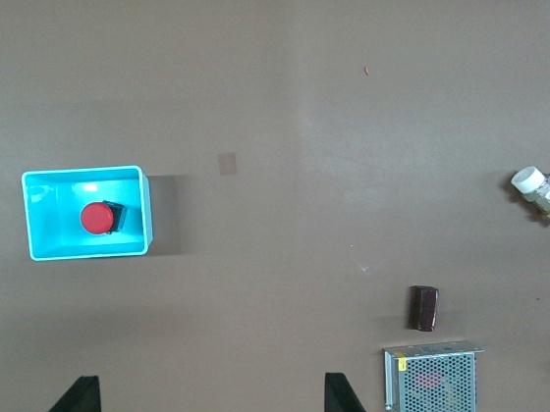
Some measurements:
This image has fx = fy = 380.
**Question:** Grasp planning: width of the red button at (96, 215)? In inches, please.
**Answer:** 1.5 inches

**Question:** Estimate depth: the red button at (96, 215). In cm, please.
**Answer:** 45.1 centimetres

